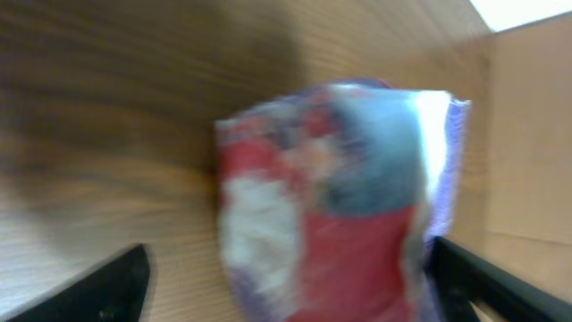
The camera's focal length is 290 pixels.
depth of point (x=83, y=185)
13.5 cm.
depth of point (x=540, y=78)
55.3 cm.
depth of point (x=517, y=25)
58.0 cm.
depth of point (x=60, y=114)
12.9 cm.
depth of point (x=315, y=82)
24.1 cm.
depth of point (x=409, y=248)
8.6 cm.
